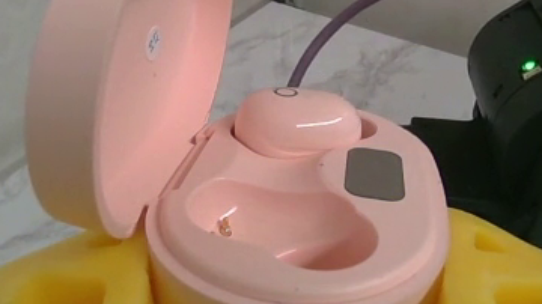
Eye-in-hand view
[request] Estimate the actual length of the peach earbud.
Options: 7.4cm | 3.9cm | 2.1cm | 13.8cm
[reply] 2.1cm
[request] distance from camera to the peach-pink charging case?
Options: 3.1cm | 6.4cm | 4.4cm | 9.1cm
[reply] 6.4cm
